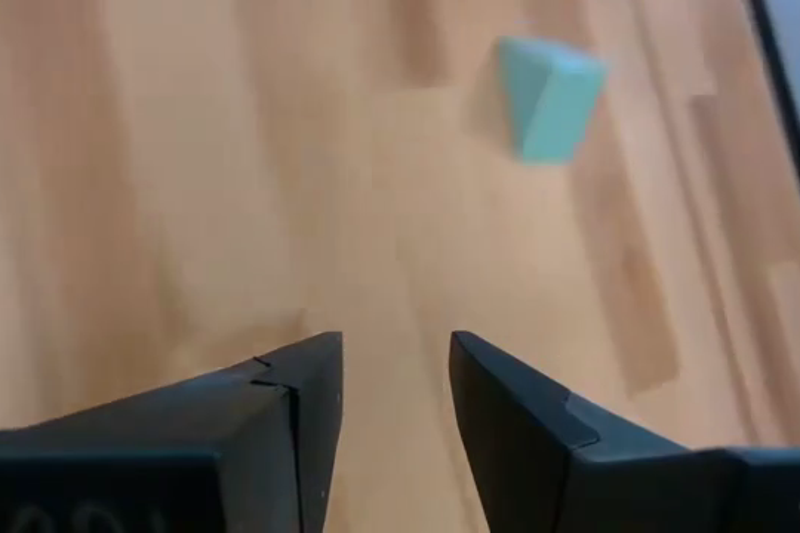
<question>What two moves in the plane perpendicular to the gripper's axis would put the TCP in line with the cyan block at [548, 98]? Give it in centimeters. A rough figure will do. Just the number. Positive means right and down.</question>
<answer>(+7, -6)</answer>
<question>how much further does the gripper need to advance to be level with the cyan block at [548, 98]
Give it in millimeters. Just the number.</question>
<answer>116</answer>
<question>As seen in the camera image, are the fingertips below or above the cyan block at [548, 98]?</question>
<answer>below</answer>
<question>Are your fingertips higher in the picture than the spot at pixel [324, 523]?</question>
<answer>yes</answer>
